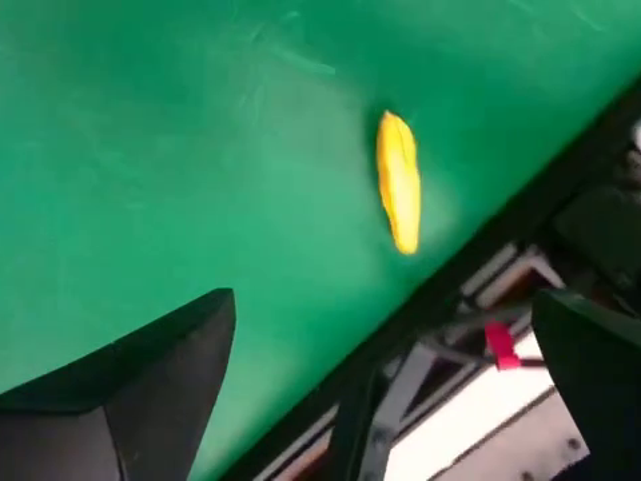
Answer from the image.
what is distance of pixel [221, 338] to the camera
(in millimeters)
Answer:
99 mm or so.
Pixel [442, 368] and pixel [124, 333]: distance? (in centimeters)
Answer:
I get 16.6 cm.
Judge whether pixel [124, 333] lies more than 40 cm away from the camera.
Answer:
No.
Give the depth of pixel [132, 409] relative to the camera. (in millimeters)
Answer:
It's roughly 68 mm from the lens.
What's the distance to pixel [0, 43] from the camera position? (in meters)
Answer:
Somewhere near 0.131 m.
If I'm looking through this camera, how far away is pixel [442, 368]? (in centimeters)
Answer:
24.4 cm.
